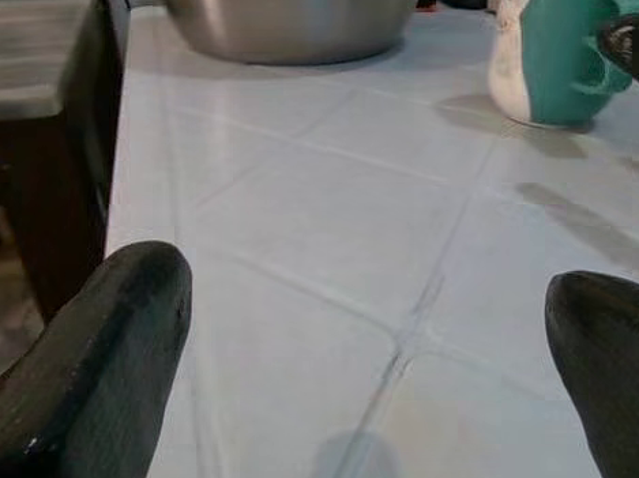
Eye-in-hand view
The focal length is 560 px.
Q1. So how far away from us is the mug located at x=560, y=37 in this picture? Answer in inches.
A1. 11.8 in

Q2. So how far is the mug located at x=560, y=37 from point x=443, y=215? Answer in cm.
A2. 13.6 cm

